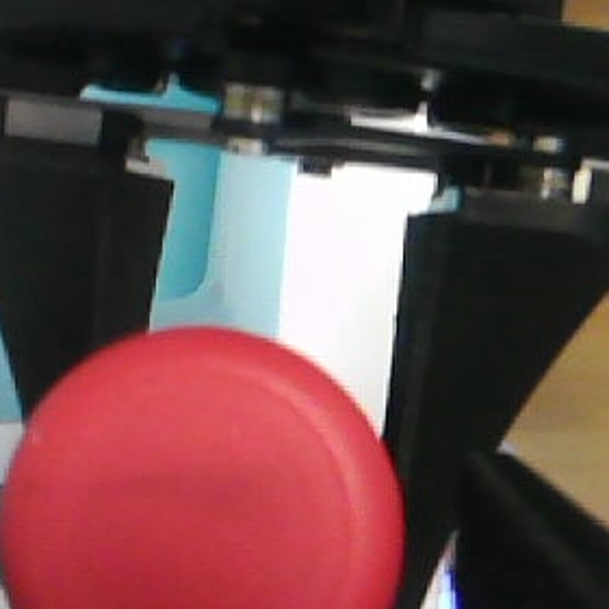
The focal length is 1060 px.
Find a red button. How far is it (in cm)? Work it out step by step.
Pixel: (200, 527)
Opposite edges: (9, 478), (395, 588)
Span in pixels = sqrt((395 - 9)**2 + (588 - 478)**2) = 401 px
Physical span ~ 3.7 cm
Distance from the camera = focal length * physical span / span in pixels = 1060 * 3.7 / 401 = 9.8 cm
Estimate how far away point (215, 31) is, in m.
0.128
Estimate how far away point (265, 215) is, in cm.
42.6
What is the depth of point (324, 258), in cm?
46.4
